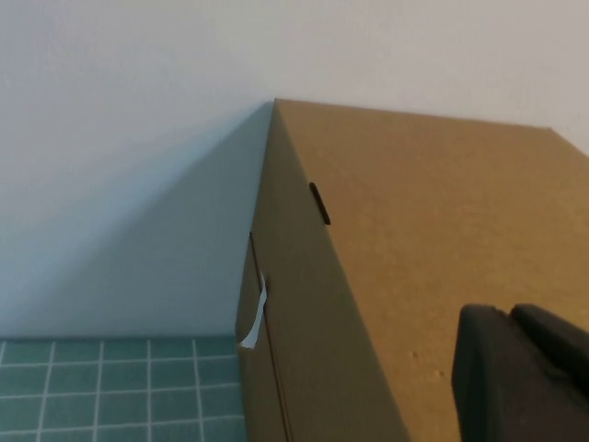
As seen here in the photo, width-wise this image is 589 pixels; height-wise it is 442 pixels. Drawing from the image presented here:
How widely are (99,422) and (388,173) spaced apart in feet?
1.15

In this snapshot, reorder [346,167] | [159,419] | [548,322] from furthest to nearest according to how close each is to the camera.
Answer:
[159,419], [346,167], [548,322]

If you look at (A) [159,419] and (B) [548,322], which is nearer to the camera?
(B) [548,322]

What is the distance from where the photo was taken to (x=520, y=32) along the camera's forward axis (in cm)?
46.7

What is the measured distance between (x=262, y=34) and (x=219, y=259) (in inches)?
9.09

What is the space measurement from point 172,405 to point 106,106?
0.29 meters

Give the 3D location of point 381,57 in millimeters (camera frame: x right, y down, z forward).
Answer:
(76, -140, 460)

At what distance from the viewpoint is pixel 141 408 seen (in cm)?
54.0

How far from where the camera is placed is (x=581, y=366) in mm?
85

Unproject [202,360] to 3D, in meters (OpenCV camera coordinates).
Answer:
(-0.093, 0.143, 0.606)

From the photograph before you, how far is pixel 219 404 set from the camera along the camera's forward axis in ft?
1.84

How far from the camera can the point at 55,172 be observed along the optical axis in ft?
1.57

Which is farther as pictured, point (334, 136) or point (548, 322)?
point (334, 136)

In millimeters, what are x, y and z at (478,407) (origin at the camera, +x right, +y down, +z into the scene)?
(24, 23, 73)

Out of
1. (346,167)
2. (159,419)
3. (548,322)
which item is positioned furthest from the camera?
(159,419)

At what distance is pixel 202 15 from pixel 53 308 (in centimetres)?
33.3

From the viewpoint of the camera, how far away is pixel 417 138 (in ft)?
1.50

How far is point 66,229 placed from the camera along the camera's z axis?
1.697 ft

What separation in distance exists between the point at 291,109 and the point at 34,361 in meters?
0.36

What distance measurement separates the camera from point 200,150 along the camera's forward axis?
48.9 cm

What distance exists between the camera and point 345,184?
36.7 centimetres

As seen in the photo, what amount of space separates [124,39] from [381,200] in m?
0.23
